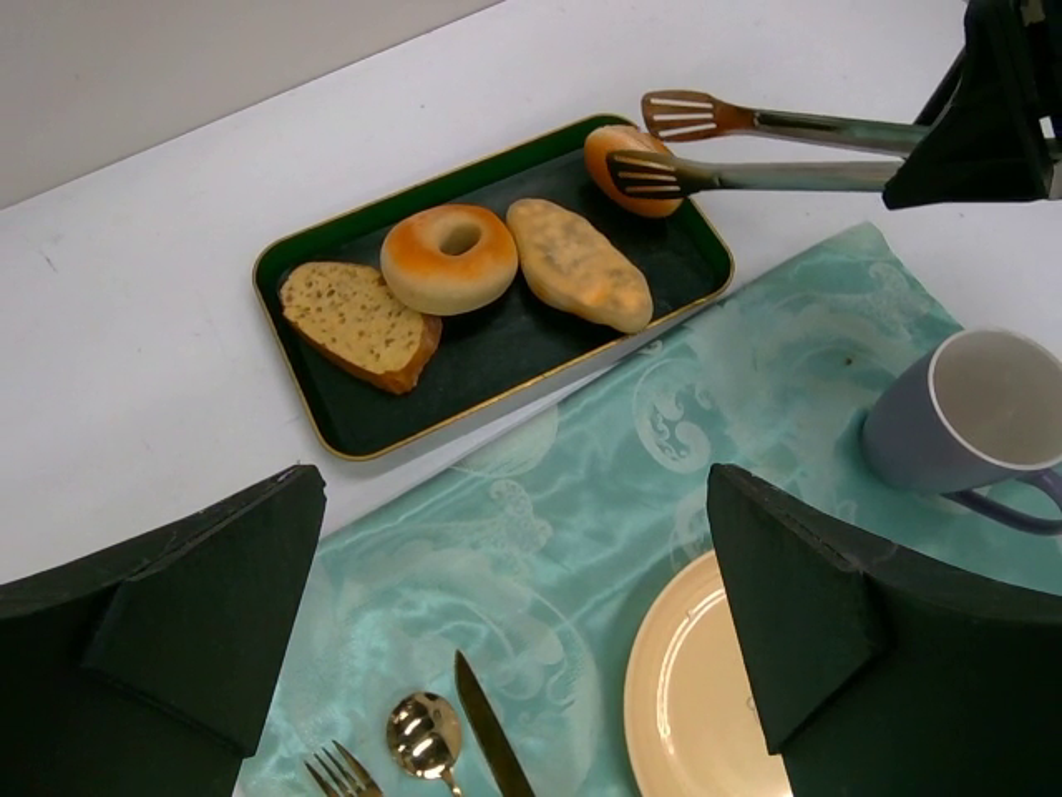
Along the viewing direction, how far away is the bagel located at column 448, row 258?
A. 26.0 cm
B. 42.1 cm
B
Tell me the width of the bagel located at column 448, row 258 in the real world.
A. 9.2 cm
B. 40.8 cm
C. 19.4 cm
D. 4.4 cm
A
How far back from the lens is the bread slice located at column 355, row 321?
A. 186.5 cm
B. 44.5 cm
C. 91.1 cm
B
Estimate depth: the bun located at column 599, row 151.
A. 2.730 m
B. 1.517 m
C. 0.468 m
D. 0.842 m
C
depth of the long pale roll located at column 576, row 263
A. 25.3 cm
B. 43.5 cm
B
